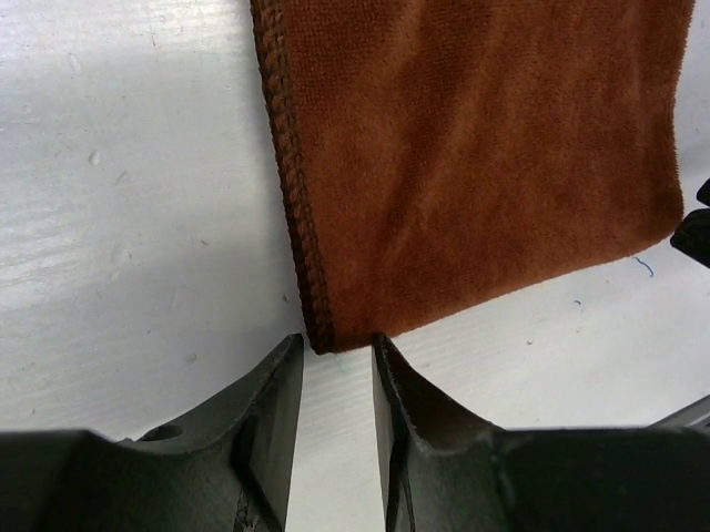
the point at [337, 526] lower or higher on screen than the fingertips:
lower
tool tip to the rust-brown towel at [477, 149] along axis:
47 millimeters
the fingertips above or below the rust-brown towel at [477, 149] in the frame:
below
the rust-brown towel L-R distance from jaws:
right 47 millimeters
